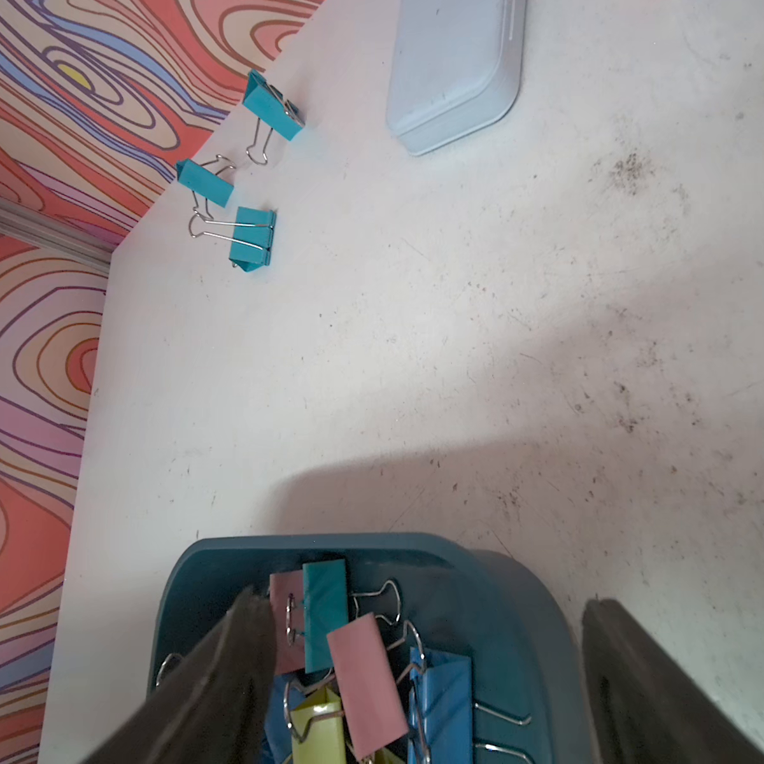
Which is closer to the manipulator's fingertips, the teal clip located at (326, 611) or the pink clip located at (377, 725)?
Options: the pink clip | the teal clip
the pink clip
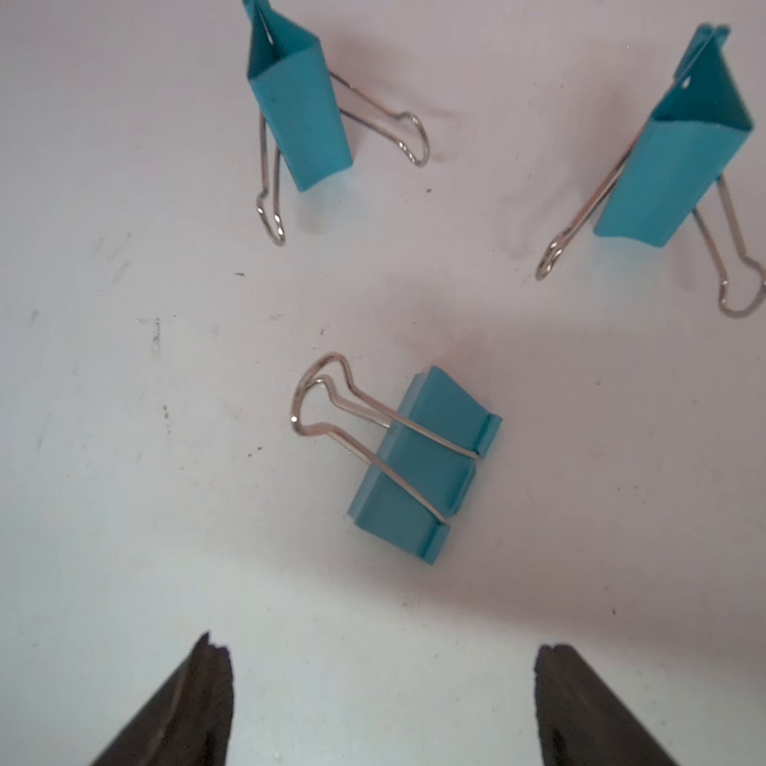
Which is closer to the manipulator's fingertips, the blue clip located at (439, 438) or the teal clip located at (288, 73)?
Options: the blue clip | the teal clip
the blue clip
